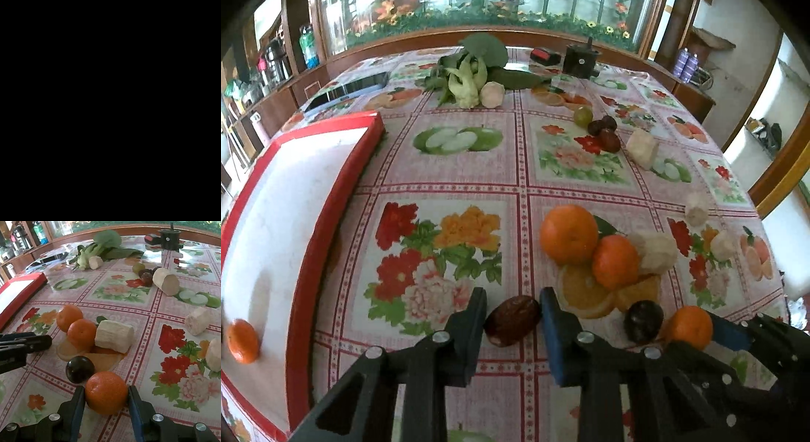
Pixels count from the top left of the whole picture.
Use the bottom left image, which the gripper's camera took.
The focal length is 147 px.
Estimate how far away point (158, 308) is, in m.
0.183
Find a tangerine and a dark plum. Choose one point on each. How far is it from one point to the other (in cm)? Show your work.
Tangerine: at (106, 393), depth ≈ 10.3 cm
Dark plum: at (79, 369), depth ≈ 13.4 cm
Difference across the image ≈ 2.8 cm
Depth difference = 13.4 - 10.3 = 3.1 cm
Total distance = sqrt(difference across the image^2 + depth difference^2) = sqrt(2.8^2 + 3.1^2) = 4.2 cm
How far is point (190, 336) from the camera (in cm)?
14.8
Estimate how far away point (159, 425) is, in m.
0.068
